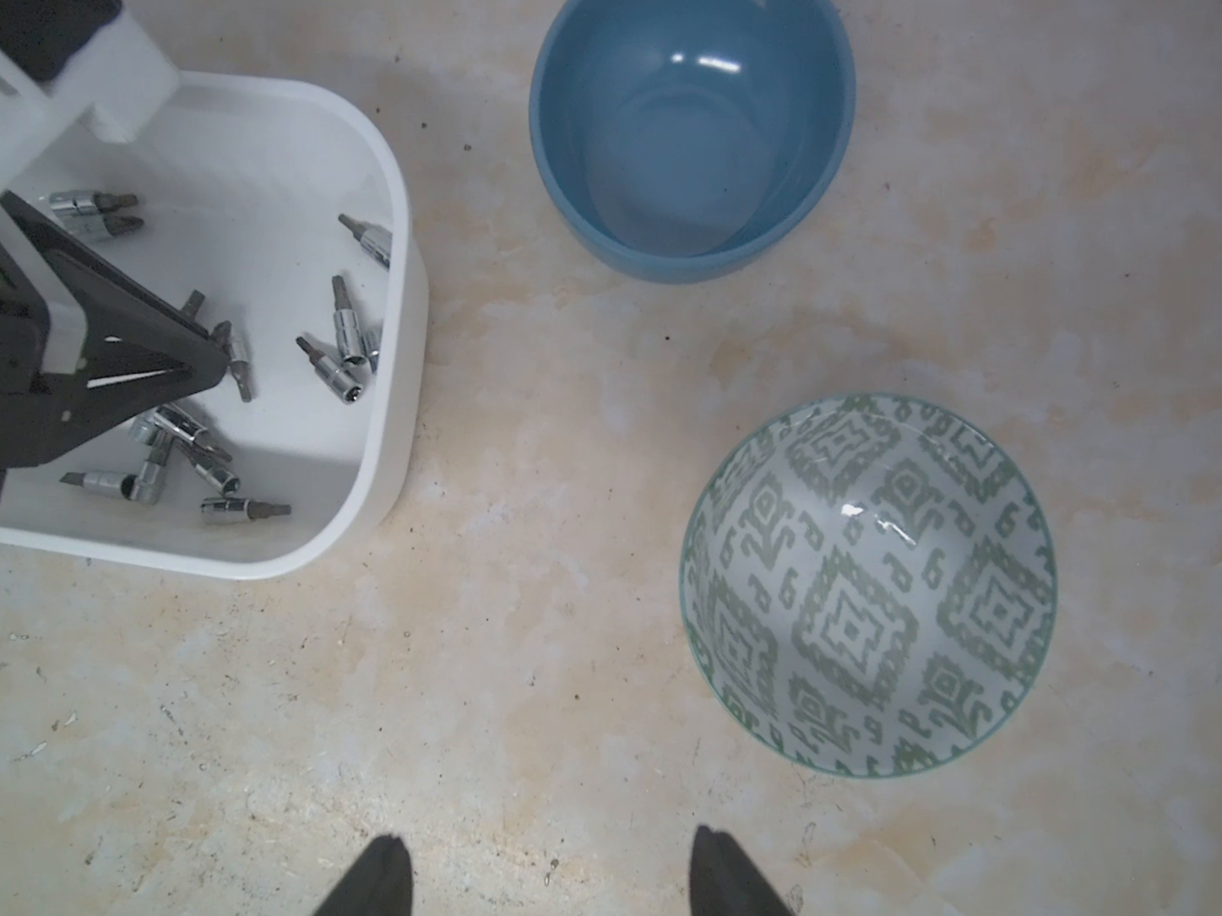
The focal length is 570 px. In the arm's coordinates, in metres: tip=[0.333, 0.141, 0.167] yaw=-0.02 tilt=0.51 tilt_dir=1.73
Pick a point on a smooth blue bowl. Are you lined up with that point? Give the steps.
Smooth blue bowl: at (692, 132)
Where the gripper would land: (593, 653)
Offset right in the image ≈ 0.043 m
Offset up in the image ≈ 0.209 m
Image right, in the arm's axes = (cos(yaw), sin(yaw)) = (cos(-0.02), sin(-0.02)) = (1.000, -0.020)
Image up, in the arm's axes = (-sin(yaw), cos(yaw)) = (0.020, 1.000)
Move = offset right * image right + offset up * image up = 0.043 * (1.000, -0.020) + 0.209 * (0.020, 1.000) = (0.047, 0.208) m
Goal = tip + move = (0.333, 0.141) + (0.047, 0.208) = (0.380, 0.349) m
Length of the move = sqrt(0.047^2 + 0.208^2) = 0.213 m
Lined up (within 0.02 m)? 0.213 >= 0.02, so no
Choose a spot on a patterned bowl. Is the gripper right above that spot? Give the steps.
Patterned bowl: at (867, 588)
Where the gripper would land: (593, 653)
Offset right in the image ≈ 0.109 m
Offset up in the image ≈ 0.028 m
Image right, in the arm's axes = (cos(yaw), sin(yaw)) = (cos(-0.02), sin(-0.02)) = (1.000, -0.020)
Image up, in the arm's axes = (-sin(yaw), cos(yaw)) = (0.020, 1.000)
Move = offset right * image right + offset up * image up = 0.109 * (1.000, -0.020) + 0.028 * (0.020, 1.000) = (0.110, 0.026) m
Goal = tip + move = (0.333, 0.141) + (0.110, 0.026) = (0.443, 0.167) m
Length of the move = sqrt(0.110^2 + 0.026^2) = 0.113 m
Lined up (within 0.02 m)? 0.113 >= 0.02, so no
